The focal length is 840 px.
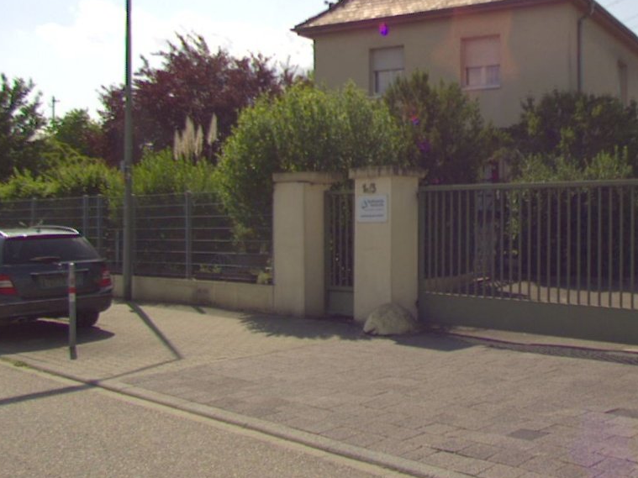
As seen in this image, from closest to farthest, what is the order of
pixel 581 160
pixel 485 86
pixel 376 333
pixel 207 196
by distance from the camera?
pixel 376 333 → pixel 207 196 → pixel 581 160 → pixel 485 86

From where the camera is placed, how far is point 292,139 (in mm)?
13001

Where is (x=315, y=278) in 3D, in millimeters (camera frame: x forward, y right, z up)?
(12744, -12, -575)

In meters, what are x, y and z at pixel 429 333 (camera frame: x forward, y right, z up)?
(10.97, 1.47, -1.21)

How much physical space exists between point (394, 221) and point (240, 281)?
3.56 m

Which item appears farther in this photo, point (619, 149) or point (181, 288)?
point (619, 149)

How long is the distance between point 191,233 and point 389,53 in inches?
400

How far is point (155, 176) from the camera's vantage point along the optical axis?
16.9m

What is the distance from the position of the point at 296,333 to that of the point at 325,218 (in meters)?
2.26

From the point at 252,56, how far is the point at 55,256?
654 inches

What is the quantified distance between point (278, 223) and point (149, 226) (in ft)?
14.6

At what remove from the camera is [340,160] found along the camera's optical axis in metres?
14.2

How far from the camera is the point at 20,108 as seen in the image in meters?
51.7

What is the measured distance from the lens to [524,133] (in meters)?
20.3

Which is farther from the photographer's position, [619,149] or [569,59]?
[569,59]

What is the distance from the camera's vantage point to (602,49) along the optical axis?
23887mm

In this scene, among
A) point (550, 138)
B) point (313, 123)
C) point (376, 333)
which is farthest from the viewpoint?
point (550, 138)

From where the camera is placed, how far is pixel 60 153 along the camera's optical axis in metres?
55.9

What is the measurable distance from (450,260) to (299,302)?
2.66m

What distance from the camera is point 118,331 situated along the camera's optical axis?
40.0ft

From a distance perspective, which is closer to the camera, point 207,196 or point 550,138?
point 207,196

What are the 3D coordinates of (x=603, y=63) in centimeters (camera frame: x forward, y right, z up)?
(2388, 843, 508)

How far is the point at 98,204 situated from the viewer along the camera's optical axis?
17463 millimetres
